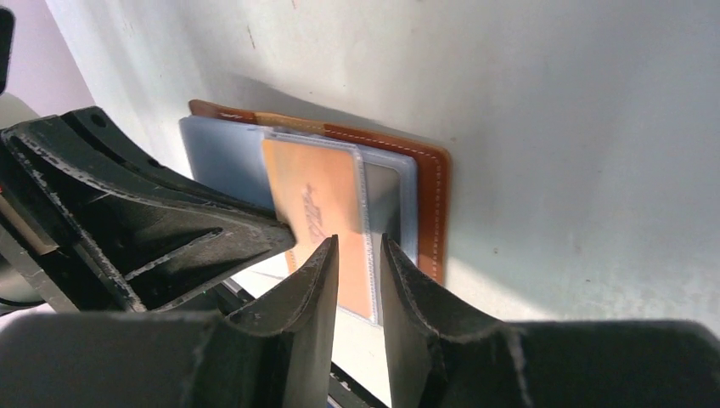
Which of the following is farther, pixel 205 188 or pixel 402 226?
pixel 205 188

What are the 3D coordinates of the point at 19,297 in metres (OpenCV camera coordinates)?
(-0.166, 0.045, 0.175)

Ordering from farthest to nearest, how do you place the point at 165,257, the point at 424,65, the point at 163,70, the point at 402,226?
the point at 163,70 > the point at 165,257 > the point at 402,226 > the point at 424,65

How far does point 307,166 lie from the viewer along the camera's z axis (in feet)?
0.532

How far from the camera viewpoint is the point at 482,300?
0.458 feet

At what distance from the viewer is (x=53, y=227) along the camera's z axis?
154 millimetres

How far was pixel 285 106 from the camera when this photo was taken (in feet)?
0.587

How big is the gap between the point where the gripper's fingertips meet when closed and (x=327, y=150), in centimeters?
4.1

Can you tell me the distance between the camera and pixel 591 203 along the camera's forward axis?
96 mm

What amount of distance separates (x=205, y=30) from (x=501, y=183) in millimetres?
183

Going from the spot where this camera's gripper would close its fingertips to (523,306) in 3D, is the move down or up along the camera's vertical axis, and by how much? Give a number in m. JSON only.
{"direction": "down", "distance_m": 0.019}

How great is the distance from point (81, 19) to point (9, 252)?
0.352 m

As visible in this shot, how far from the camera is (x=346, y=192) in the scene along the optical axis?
15.4 centimetres

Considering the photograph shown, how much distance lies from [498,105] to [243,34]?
13.5cm

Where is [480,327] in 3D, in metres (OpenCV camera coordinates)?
(0.021, 0.022, 0.066)

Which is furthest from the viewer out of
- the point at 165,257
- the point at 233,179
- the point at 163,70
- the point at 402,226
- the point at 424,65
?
the point at 163,70

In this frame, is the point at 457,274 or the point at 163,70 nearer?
the point at 457,274

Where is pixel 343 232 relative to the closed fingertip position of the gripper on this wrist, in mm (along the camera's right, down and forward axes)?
(-7, -4, 17)

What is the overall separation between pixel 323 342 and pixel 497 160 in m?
0.072

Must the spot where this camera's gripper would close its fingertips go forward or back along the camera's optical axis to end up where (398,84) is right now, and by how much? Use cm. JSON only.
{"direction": "back", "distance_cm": 2.5}

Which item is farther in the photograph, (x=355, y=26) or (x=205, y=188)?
(x=205, y=188)

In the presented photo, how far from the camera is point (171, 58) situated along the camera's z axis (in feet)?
0.836

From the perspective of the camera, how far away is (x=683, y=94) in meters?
0.074

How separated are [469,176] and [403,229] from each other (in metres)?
0.036

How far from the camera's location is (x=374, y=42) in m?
0.124

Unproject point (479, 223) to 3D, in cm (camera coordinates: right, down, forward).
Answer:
(4.0, 0.7, 12.6)
